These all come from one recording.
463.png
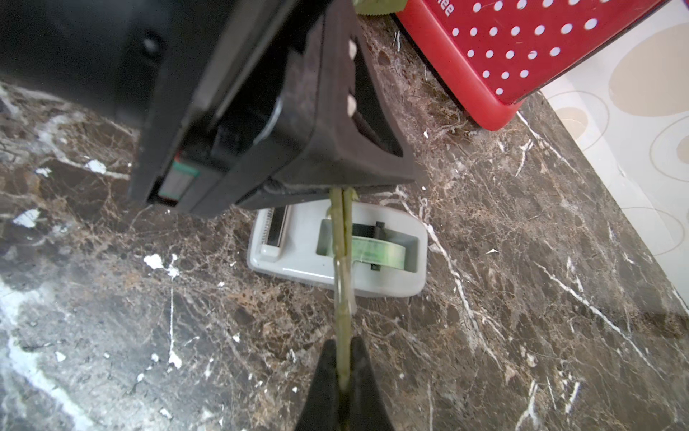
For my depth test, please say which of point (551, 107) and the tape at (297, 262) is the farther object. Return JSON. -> {"answer": "point (551, 107)"}
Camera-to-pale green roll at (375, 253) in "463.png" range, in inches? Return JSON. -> {"answer_in": 5.6}
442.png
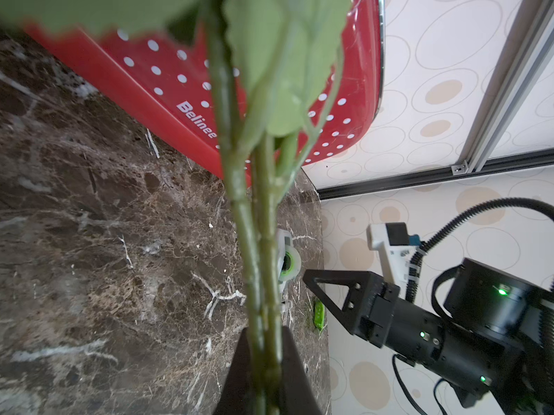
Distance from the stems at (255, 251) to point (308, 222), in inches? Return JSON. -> {"answer_in": 22.9}
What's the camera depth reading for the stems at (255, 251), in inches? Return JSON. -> {"answer_in": 2.5}
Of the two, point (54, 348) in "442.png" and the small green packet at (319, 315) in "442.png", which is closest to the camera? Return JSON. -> {"answer": "point (54, 348) in \"442.png\""}
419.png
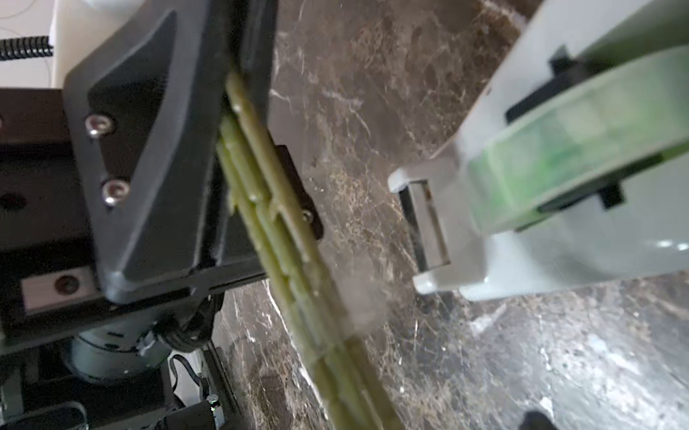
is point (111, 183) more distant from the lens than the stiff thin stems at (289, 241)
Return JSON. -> {"answer": true}
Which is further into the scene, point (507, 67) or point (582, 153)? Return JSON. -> {"answer": "point (507, 67)"}
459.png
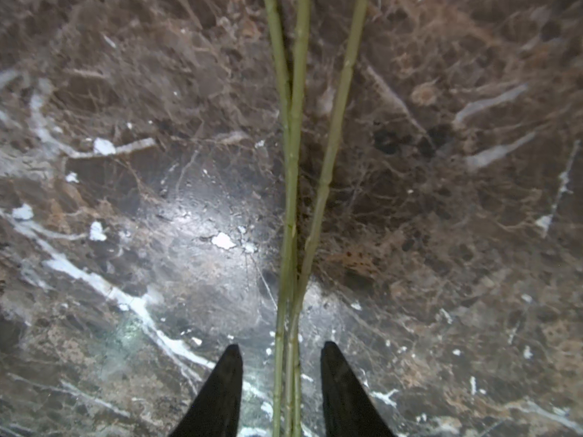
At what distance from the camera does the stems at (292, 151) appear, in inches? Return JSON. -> {"answer_in": 3.8}
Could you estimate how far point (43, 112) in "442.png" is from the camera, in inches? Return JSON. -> {"answer_in": 5.4}
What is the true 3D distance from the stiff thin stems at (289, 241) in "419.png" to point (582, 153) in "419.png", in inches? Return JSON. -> {"answer_in": 2.4}
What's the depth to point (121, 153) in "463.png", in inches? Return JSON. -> {"answer_in": 6.0}
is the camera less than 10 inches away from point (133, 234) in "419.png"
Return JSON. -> {"answer": true}
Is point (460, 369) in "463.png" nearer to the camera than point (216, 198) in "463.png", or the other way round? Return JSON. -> {"answer": "point (216, 198) in \"463.png\""}
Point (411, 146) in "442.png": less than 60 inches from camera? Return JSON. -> {"answer": true}
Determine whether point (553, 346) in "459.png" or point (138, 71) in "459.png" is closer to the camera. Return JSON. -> {"answer": "point (138, 71) in \"459.png\""}
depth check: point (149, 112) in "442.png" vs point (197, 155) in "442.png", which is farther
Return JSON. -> {"answer": "point (197, 155) in \"442.png\""}
